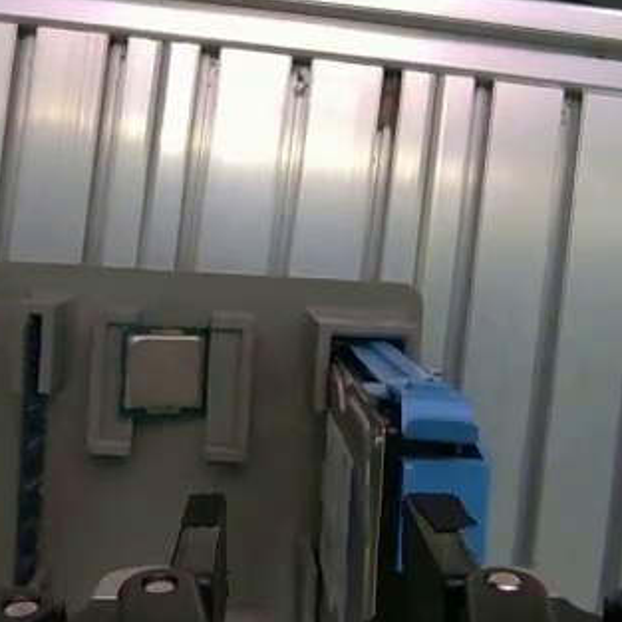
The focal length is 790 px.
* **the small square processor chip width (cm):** 3.2
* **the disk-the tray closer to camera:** disk
